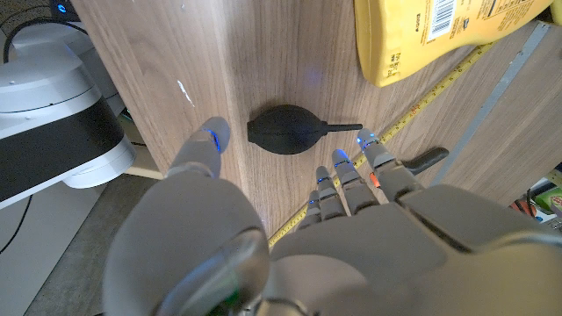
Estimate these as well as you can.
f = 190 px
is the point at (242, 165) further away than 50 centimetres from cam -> No
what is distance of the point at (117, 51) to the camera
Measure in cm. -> 18.0 centimetres
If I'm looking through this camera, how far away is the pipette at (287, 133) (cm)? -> 21.1 centimetres
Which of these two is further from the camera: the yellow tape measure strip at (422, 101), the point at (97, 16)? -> The yellow tape measure strip at (422, 101)
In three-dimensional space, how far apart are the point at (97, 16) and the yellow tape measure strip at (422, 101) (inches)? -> 13.3 inches
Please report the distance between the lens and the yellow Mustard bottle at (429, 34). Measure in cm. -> 15.3 centimetres
